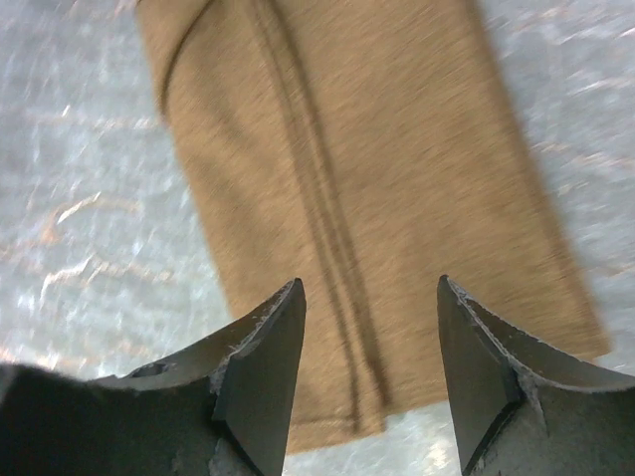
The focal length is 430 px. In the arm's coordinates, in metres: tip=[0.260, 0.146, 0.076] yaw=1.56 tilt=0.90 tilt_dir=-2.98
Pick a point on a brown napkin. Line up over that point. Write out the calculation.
Brown napkin: at (363, 178)
Spot straight below the gripper: (400, 273)
Gap right in the image: about -0.020 m
Gap up in the image: about 0.048 m
Image right, in the arm's axes = (cos(yaw), sin(yaw)) = (cos(1.56), sin(1.56)) = (0.011, 1.000)
Image up, in the arm's axes = (-sin(yaw), cos(yaw)) = (-1.000, 0.011)
Move = gap right * image right + gap up * image up = -0.020 * (0.011, 1.000) + 0.048 * (-1.000, 0.011) = (-0.048, -0.019) m
Target = tip + move = (0.260, 0.146) + (-0.048, -0.019) = (0.212, 0.127) m
Distance to move = sqrt((-0.048)^2 + (-0.019)^2) = 0.052 m
Already lined up (within 0.02 m)? 0.052 >= 0.02, so no
